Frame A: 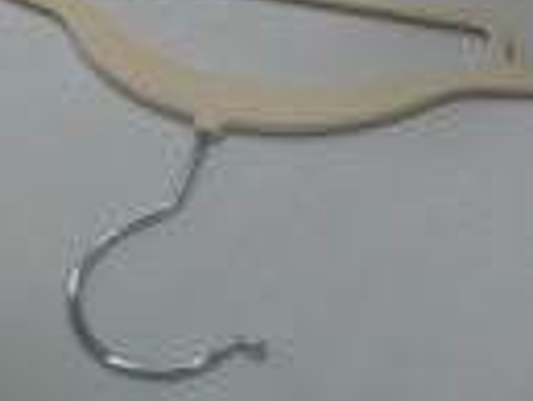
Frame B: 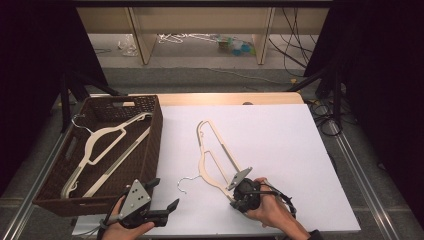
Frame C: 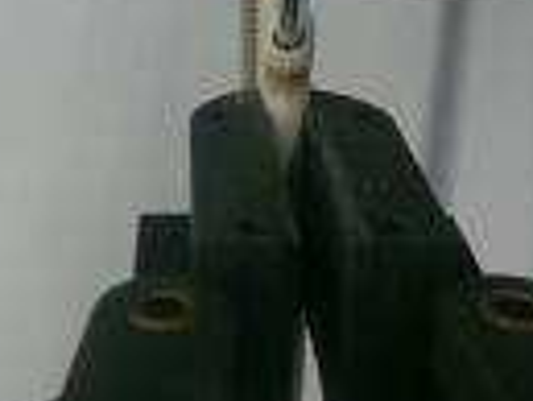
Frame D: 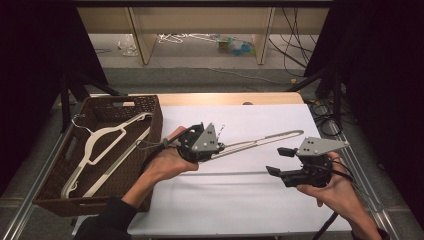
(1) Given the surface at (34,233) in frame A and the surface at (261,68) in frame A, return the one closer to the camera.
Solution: The closer one is the surface at (34,233) in frame A.
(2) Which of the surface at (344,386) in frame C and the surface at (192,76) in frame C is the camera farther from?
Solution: I think the surface at (192,76) in frame C.
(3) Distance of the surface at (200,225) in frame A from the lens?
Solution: Estimated at 9.4 inches.
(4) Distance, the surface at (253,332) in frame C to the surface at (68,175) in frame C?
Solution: Roughly 10.8 inches.
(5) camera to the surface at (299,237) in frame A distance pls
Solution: Its depth is about 9.3 inches.
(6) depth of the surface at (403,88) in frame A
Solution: Looks like 10.7 inches.
